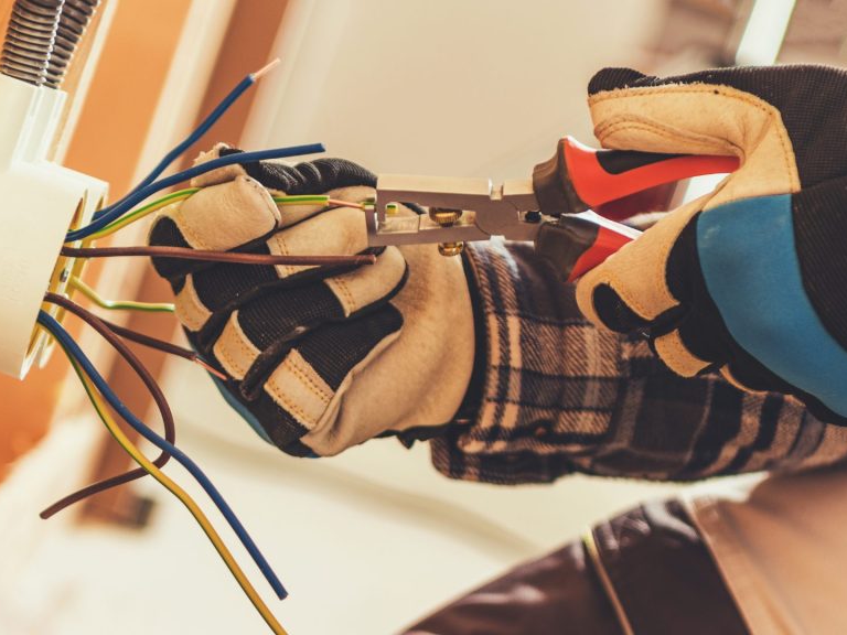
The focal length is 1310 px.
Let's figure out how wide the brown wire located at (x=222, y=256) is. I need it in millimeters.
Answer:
roughly 3 mm
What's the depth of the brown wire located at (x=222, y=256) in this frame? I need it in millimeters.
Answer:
The depth is 447 mm.
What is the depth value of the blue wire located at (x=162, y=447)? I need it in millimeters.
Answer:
Roughly 448 mm from the viewpoint.
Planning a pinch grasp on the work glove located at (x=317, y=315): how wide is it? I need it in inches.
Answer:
My estimate is 5 in.
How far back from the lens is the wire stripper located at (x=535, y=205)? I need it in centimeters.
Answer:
Roughly 46 cm from the viewpoint.
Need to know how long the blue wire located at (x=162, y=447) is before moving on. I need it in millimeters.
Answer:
129 mm, roughly.
